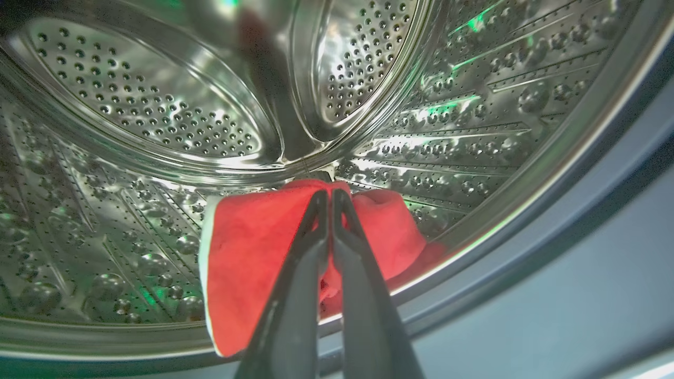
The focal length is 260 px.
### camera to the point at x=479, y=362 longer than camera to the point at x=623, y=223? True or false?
True

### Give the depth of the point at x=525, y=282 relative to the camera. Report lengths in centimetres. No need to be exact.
16

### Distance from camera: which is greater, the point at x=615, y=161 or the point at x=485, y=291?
point at x=485, y=291

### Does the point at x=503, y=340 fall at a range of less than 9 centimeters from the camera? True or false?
False

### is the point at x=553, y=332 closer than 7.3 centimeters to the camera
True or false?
False

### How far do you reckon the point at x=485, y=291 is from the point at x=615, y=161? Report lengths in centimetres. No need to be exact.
11

